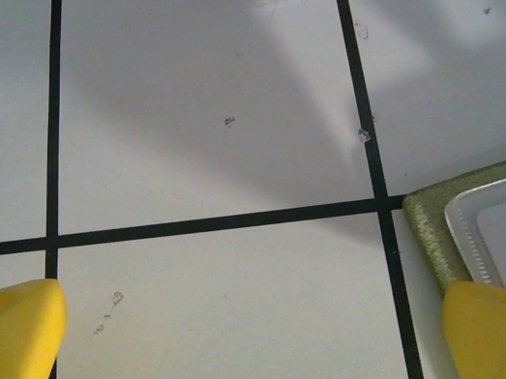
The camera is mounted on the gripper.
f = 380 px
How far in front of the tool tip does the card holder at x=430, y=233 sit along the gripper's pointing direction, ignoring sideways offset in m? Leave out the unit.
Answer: 0.016
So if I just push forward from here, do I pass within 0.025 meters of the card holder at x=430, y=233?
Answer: no
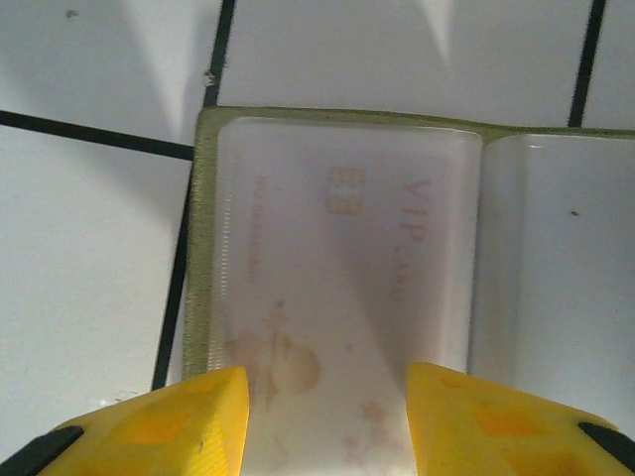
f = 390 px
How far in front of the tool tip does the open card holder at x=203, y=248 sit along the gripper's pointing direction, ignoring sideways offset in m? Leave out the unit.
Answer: 0.026
